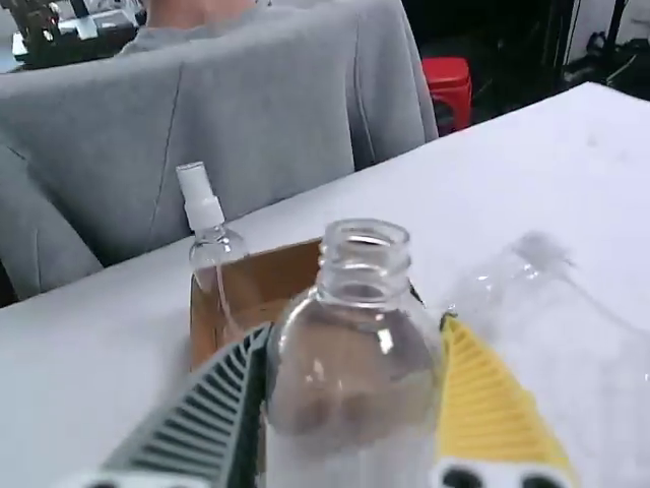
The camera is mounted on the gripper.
1. Estimate the real-world distance between point column 169, row 175 and point column 393, row 45. Report lengths in centimetres. Number only.
29.9
2. Tell me whether point column 513, row 77 is closer to the camera than point column 397, row 201. True or false?
false
3. At what distance from the camera does point column 600, row 122 appear? Report lengths in centimetres. Number only.
56.3
4. How far back from the lens is point column 169, row 175? Report lengths in centimetres. Number only.
49.6
5. What's the distance from my viewpoint to point column 258, row 103? Report lengths in centimetres. Number only.
48.8
